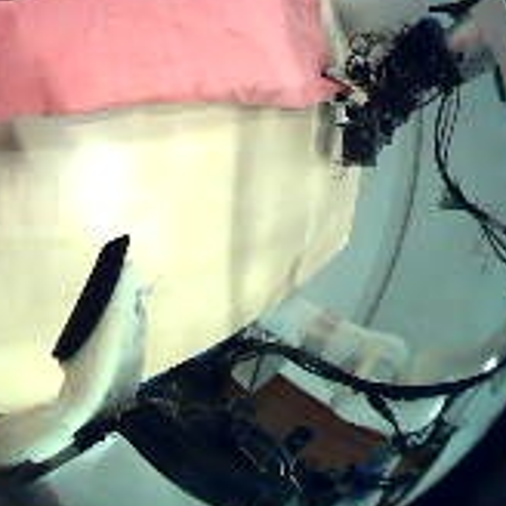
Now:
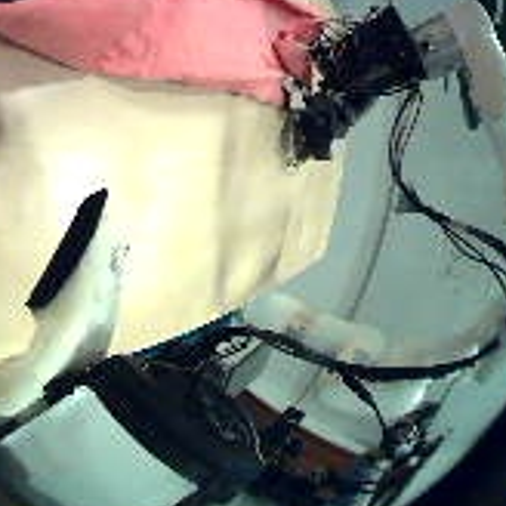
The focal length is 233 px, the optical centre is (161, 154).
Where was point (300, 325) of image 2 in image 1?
[320, 333]
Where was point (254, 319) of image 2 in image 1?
[272, 326]
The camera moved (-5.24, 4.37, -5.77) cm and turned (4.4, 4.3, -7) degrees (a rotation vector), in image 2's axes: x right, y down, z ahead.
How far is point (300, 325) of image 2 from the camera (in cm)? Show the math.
In image 1: (320, 333)
Lens distortion: too large to triangulate
Depth: about 34.0 cm
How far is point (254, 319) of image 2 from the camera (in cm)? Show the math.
In image 1: (272, 326)
Lens distortion: too large to triangulate
Depth: about 41.2 cm
